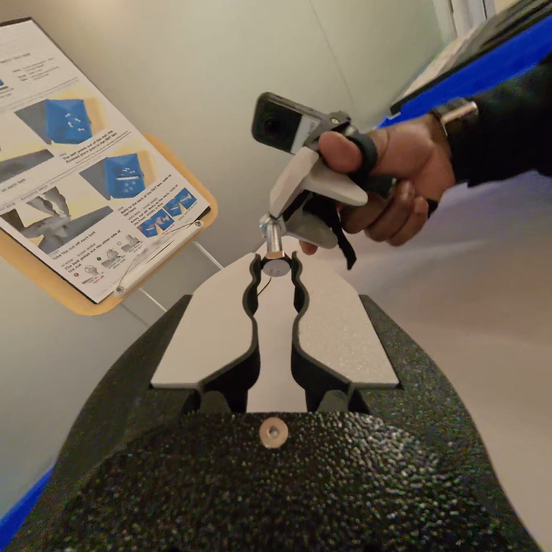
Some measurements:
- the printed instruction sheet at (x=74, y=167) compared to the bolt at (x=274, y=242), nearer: the bolt
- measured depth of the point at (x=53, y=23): 42.6 centimetres
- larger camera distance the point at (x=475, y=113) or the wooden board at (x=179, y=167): the wooden board at (x=179, y=167)
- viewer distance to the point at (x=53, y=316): 43.3 centimetres
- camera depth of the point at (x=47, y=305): 42.7 centimetres
